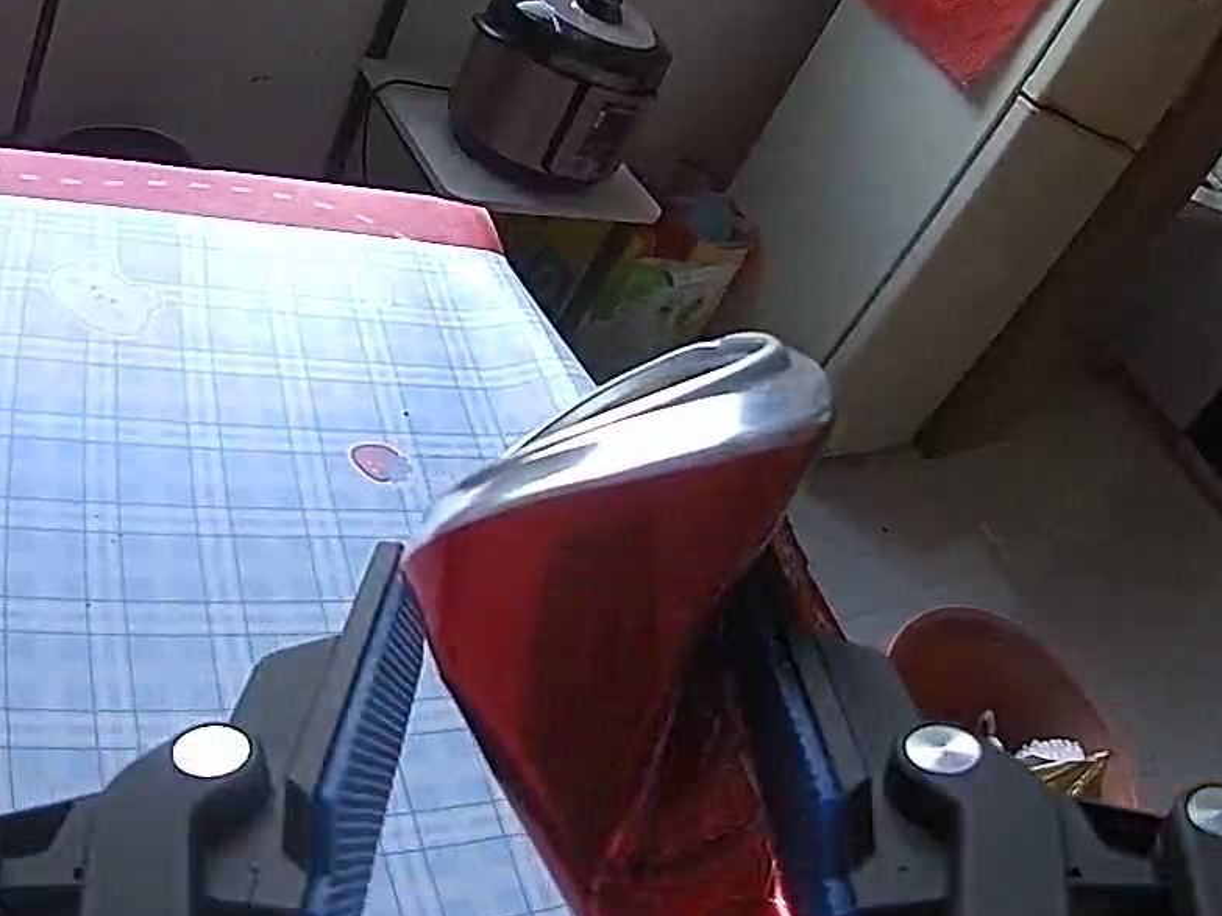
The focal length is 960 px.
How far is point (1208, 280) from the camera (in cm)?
277.6
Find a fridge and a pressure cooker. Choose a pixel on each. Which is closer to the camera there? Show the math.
Fridge: at (905, 205), depth ≈ 159.8 cm
Pressure cooker: at (559, 78), depth ≈ 124.8 cm
Compare the depths: 124.8 < 159.8
Closer: pressure cooker
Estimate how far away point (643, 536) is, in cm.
8.9
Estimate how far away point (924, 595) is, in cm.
177.1
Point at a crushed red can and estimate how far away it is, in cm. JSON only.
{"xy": [568, 578], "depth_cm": 8.9}
